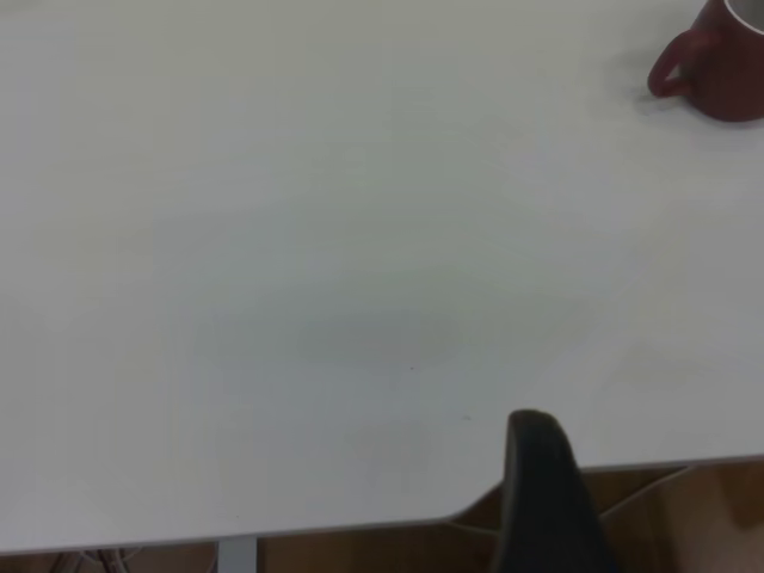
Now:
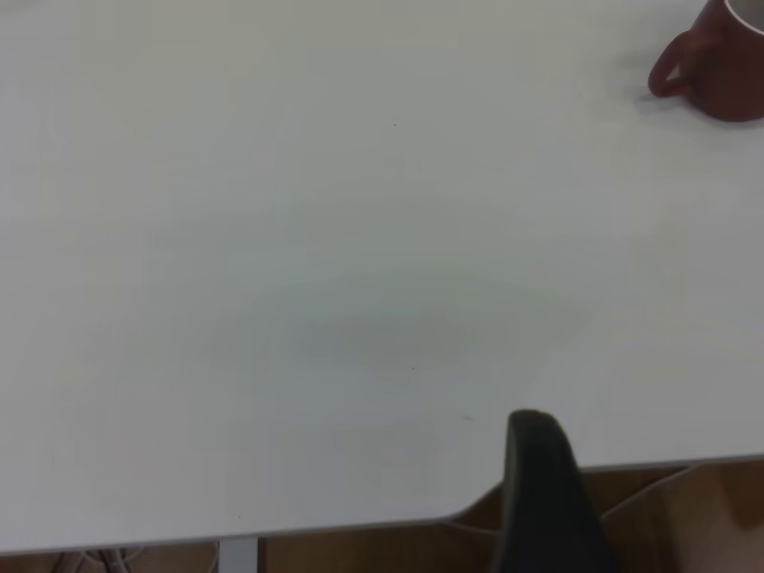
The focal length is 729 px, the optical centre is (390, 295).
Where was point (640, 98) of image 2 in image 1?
[639, 98]
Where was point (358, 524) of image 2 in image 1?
[357, 525]
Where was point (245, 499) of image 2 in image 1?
[243, 500]
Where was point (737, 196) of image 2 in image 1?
[736, 196]
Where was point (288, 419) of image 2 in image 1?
[286, 420]
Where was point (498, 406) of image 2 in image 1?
[497, 406]
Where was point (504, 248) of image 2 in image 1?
[503, 248]
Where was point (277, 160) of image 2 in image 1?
[275, 160]
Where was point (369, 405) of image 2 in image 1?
[367, 405]
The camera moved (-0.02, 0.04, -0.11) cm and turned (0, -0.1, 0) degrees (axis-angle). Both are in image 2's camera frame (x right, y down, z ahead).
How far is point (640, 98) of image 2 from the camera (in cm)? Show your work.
Same point in image 1: (639, 98)
Lens distortion: small
Corrected for the turn = (639, 98) rotated by (0, 0.1, 0) degrees = (640, 98)
Disparity in x = 640 - 640 = 0 px, too small to triangulate
Estimated depth ~ 59.0 cm
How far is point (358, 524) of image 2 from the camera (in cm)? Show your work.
Same point in image 1: (357, 525)
Lens distortion: small
Corrected for the turn = (357, 525) rotated by (0, 0.1, 0) degrees = (358, 525)
Disparity in y = 525 - 524 = 1 px, too small to triangulate
Estimated depth ~ 44.8 cm
